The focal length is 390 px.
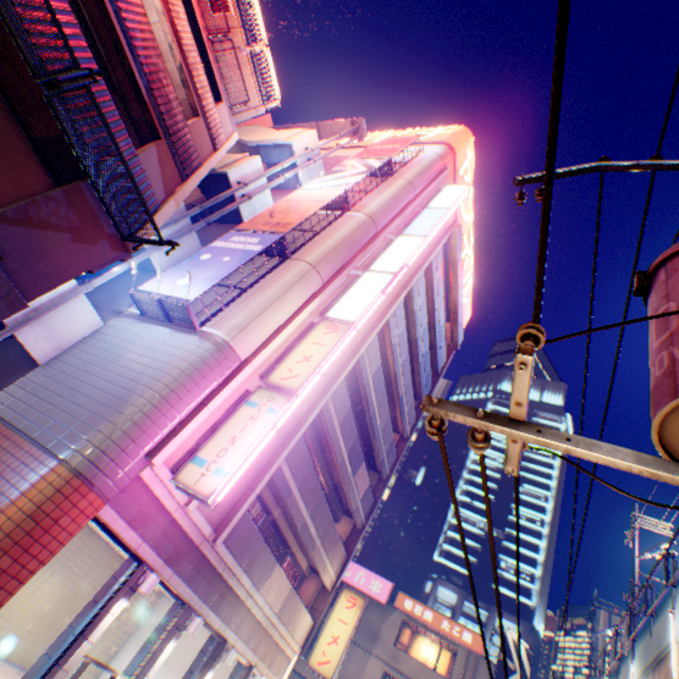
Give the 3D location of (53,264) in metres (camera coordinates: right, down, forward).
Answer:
(-4.59, -1.22, 6.36)

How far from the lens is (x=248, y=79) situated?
679 inches

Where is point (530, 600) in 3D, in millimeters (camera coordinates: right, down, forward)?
(23855, 32319, 49443)

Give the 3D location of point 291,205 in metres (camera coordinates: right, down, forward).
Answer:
(-2.02, -5.69, 16.36)

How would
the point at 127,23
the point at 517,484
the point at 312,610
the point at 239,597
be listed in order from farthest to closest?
the point at 312,610, the point at 239,597, the point at 127,23, the point at 517,484

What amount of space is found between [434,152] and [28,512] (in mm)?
23718

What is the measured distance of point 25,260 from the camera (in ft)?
19.8

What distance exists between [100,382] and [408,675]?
26.0 metres

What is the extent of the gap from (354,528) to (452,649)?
39.3 ft

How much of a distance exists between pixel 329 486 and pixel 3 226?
58.5 ft

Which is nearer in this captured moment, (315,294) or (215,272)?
(215,272)

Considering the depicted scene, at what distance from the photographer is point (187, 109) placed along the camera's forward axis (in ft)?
41.5

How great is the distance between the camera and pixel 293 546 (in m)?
18.5

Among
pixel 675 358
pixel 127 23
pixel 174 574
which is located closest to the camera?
pixel 675 358

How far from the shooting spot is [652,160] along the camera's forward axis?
15.1 ft

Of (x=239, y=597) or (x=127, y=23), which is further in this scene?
(x=239, y=597)

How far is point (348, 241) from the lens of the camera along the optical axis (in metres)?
15.5

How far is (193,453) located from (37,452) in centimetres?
330

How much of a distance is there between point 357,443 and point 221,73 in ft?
55.4

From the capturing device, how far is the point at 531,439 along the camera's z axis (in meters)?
2.18

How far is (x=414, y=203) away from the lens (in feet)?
63.0

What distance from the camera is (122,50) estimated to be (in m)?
8.30

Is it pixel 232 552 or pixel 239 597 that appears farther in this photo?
pixel 239 597
